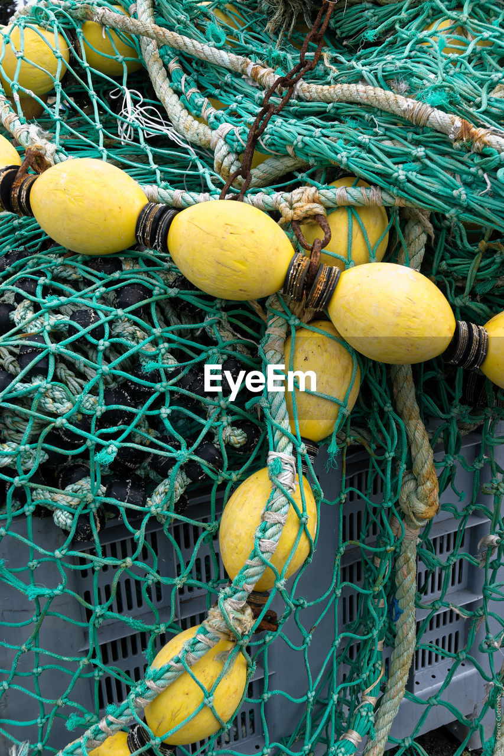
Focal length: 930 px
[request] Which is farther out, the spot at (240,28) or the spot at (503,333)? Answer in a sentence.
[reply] Measured from the camera, the farther of the spot at (240,28) and the spot at (503,333) is the spot at (240,28).
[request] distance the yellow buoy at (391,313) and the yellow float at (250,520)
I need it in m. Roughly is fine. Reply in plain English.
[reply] Straight-line distance, the yellow buoy at (391,313) to the yellow float at (250,520): 0.4 m.
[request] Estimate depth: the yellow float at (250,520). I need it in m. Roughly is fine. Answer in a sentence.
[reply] Relative to the camera, the yellow float at (250,520) sits at a depth of 1.4 m.
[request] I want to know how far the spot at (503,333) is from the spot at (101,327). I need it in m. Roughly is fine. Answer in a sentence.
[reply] Between the spot at (503,333) and the spot at (101,327), the distance is 0.6 m.
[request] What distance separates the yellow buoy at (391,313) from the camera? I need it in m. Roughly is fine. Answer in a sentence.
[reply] Looking through the camera, the yellow buoy at (391,313) is about 1.4 m away.
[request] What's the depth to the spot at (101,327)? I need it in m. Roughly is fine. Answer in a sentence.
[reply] The distance from the camera to the spot at (101,327) is 1.5 m.
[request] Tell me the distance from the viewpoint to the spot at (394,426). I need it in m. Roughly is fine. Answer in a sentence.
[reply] Relative to the camera, the spot at (394,426) sits at a depth of 1.5 m.
